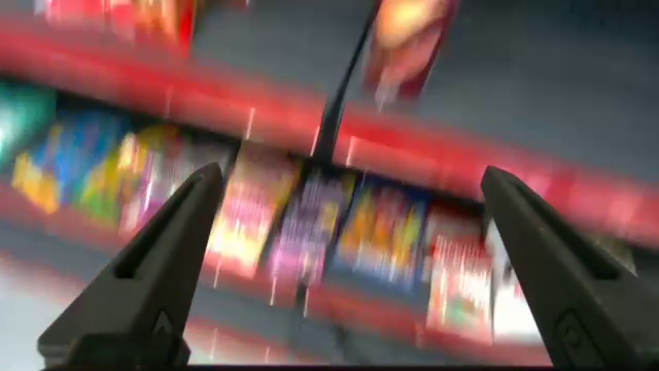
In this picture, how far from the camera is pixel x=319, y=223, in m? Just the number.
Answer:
0.685
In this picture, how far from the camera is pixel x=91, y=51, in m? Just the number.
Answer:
0.337
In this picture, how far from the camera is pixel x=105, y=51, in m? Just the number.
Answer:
0.336
